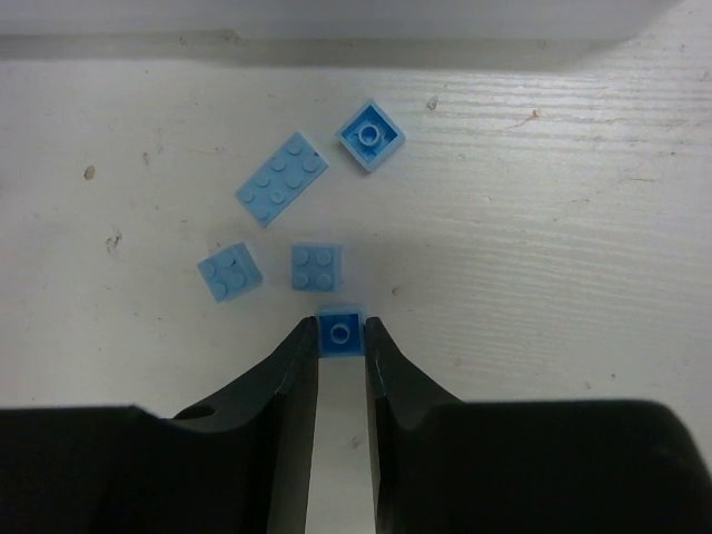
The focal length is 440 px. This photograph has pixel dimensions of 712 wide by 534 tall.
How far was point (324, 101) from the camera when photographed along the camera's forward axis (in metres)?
0.15

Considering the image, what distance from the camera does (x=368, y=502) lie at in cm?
17.0

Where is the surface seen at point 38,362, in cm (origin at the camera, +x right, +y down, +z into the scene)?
(-13.4, 3.9, 18.2)

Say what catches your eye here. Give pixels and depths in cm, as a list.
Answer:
- counter (534,223): 14.5 cm

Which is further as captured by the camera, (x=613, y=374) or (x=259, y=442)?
(x=613, y=374)

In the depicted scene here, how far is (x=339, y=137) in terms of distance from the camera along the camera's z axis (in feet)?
0.46

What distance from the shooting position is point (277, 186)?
0.15m

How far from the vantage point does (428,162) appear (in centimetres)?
14.7

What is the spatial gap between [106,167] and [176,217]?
33mm

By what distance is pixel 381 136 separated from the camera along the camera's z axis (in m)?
0.14

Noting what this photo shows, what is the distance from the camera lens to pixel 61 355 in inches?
7.09

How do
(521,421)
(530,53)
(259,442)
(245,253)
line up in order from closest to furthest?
(521,421)
(259,442)
(530,53)
(245,253)

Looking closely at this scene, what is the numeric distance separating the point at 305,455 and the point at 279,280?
7.5 centimetres

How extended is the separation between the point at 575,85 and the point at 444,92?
4.1cm

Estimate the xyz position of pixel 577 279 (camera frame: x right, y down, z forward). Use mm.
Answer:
(73, 3, 146)

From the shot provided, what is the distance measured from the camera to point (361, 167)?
150 millimetres

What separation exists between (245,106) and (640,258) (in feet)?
0.47
